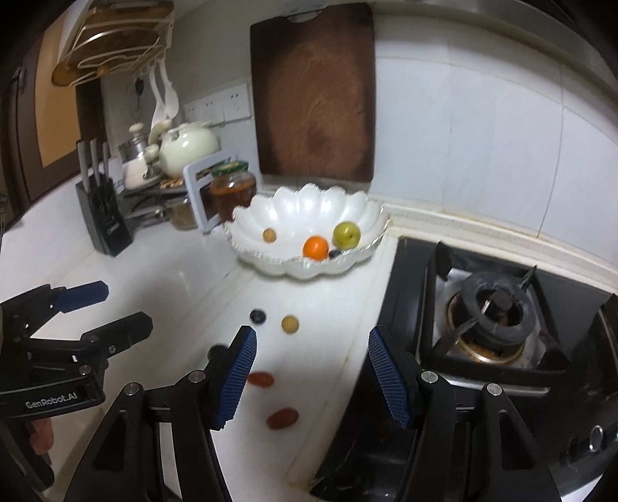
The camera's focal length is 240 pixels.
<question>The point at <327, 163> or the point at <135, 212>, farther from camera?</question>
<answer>point at <135, 212></answer>
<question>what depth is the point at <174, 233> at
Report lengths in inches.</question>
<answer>21.6</answer>
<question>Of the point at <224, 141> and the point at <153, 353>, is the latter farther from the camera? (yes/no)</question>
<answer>no</answer>
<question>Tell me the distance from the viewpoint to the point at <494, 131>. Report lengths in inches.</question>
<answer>11.6</answer>
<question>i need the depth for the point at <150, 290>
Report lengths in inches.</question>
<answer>14.5</answer>
